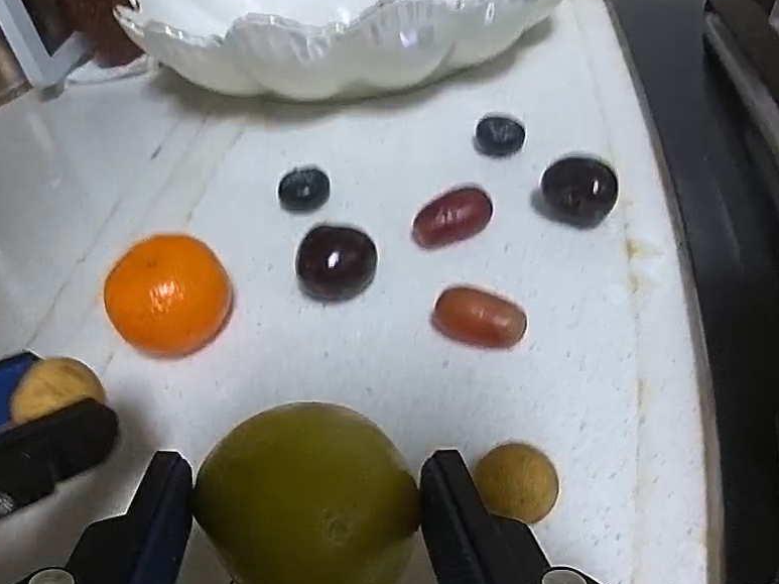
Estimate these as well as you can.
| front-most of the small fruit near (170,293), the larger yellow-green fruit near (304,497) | the larger yellow-green fruit |
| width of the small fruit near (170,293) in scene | 4.3 cm |
